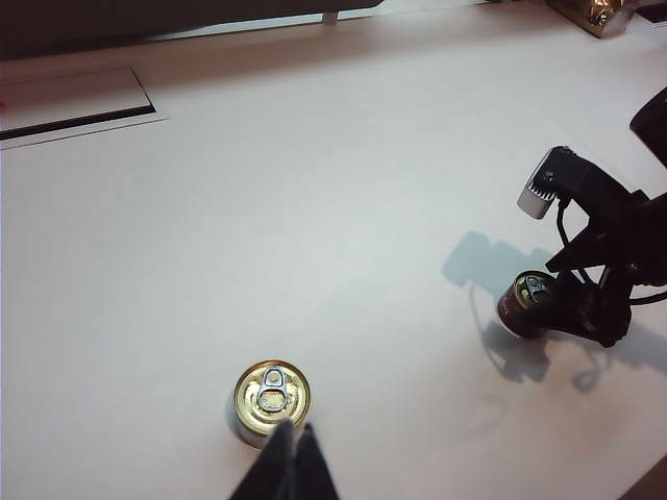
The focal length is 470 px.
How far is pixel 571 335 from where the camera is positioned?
463 millimetres

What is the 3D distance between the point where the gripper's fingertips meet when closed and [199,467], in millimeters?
278

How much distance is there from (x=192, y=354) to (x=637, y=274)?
13.60 inches

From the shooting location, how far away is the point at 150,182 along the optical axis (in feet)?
1.582

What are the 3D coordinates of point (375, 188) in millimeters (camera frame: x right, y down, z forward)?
(38, -72, 540)

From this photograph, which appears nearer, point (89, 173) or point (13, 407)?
point (13, 407)

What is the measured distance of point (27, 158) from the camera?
0.471 m

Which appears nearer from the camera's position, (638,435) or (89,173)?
(638,435)

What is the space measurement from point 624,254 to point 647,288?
8.21 inches

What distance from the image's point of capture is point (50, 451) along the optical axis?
1.053ft

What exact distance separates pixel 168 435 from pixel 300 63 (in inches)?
20.39

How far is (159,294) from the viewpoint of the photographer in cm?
40.8

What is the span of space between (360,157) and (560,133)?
0.316 meters

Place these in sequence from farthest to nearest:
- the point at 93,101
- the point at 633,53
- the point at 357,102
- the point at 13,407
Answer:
1. the point at 633,53
2. the point at 357,102
3. the point at 93,101
4. the point at 13,407

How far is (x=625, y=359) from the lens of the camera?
458 mm

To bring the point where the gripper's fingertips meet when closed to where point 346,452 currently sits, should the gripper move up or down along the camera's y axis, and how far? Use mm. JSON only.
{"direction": "down", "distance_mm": 113}

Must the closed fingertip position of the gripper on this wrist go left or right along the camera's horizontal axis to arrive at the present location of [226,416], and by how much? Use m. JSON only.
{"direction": "left", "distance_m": 0.078}

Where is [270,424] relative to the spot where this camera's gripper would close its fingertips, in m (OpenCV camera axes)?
(-0.034, 0.067, 0.193)

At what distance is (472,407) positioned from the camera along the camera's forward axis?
0.397m

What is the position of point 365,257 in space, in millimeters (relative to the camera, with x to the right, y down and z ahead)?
(23, 7, 474)

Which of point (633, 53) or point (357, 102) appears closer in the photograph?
point (357, 102)

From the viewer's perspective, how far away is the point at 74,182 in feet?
1.524

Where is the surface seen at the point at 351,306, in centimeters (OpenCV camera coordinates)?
(0.9, 5.1, 43.6)

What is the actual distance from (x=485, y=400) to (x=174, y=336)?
265mm

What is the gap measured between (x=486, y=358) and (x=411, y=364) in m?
0.072

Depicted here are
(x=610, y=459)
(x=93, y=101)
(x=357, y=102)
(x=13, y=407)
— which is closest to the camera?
(x=13, y=407)

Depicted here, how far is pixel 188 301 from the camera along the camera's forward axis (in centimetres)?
40.9
